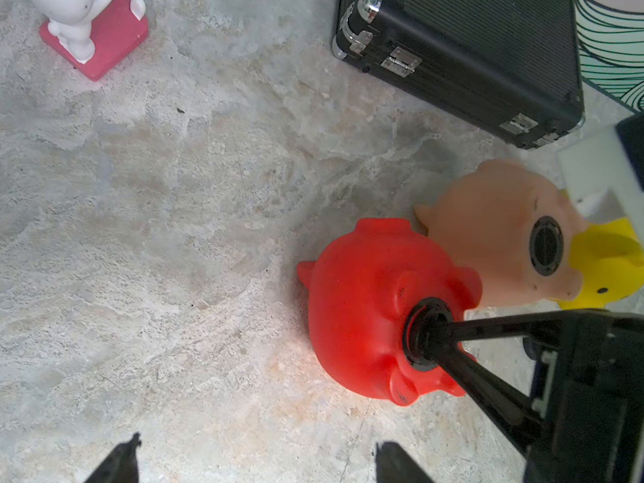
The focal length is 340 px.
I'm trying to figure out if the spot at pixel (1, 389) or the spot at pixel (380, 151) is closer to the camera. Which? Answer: The spot at pixel (1, 389)
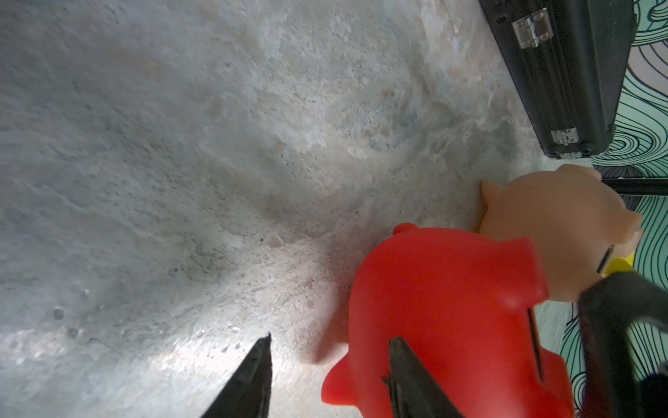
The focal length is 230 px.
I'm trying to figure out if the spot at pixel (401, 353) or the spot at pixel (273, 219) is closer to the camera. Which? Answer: The spot at pixel (401, 353)
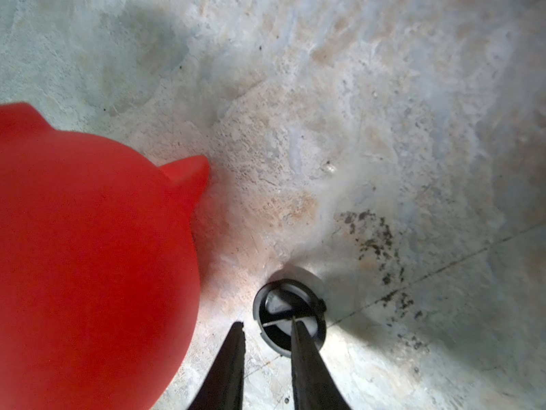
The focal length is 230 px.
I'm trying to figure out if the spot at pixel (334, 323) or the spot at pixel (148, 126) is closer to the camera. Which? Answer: The spot at pixel (334, 323)
